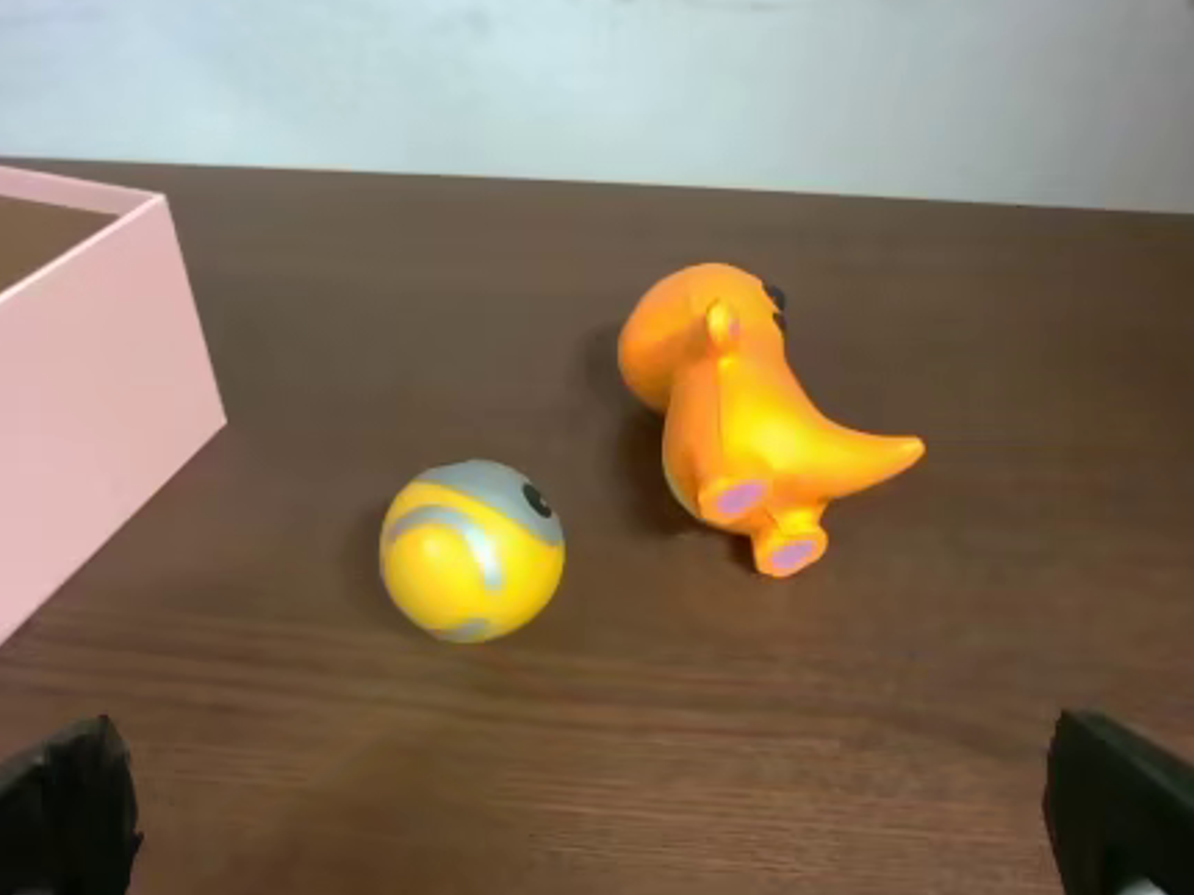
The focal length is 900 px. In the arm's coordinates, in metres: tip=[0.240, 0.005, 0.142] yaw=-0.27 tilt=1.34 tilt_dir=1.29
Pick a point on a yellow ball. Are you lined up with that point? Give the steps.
Yellow ball: at (472, 550)
Spot straight below the gripper: below the image
Offset right in the image ~ -0.026 m
Offset up in the image ~ 0.144 m
Image right, in the arm's axes = (cos(yaw), sin(yaw)) = (cos(-0.27), sin(-0.27)) = (0.964, -0.267)
Image up, in the arm's axes = (-sin(yaw), cos(yaw)) = (0.267, 0.964)
Move = offset right * image right + offset up * image up = -0.026 * (0.964, -0.267) + 0.144 * (0.267, 0.964) = (0.013, 0.146) m
Goal = tip + move = (0.240, 0.005) + (0.013, 0.146) = (0.253, 0.151) m
Length of the move = sqrt(0.013**2 + 0.146**2) = 0.147 m
Lined up (within 0.02 m)? 0.147 >= 0.02, so no
